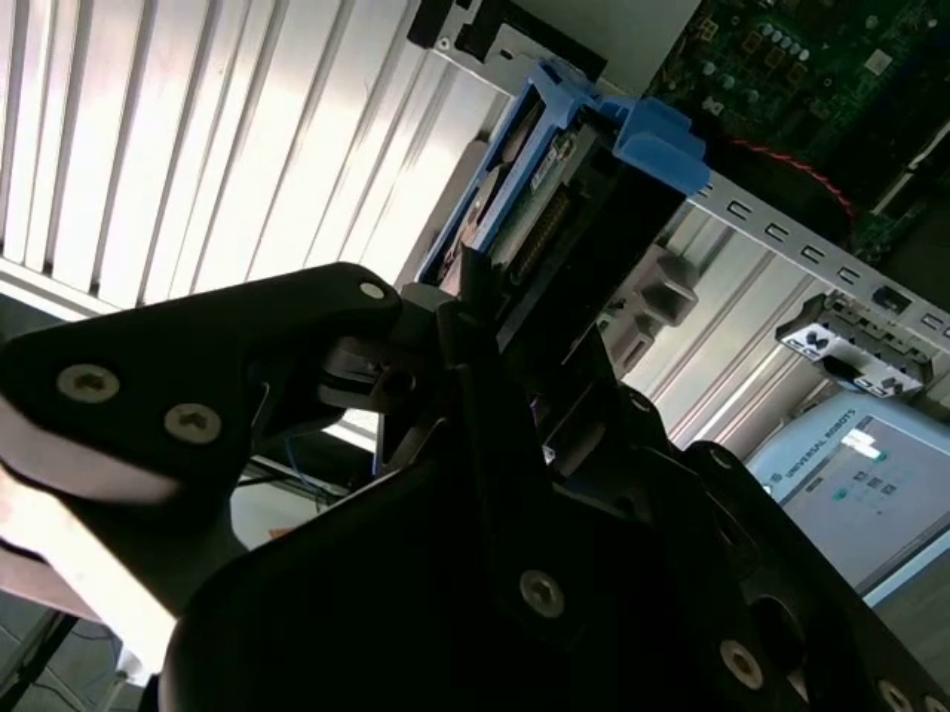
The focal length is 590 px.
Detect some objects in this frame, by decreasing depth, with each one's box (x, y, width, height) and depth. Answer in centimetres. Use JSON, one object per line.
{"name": "tablet with blue casing", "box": [748, 393, 202, 212], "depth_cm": 52.0}
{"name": "green circuit board", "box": [649, 0, 301, 261], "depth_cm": 37.8}
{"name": "silver metal bracket", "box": [690, 172, 260, 181], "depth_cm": 26.4}
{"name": "silver metal bracket", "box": [432, 0, 174, 96], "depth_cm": 24.2}

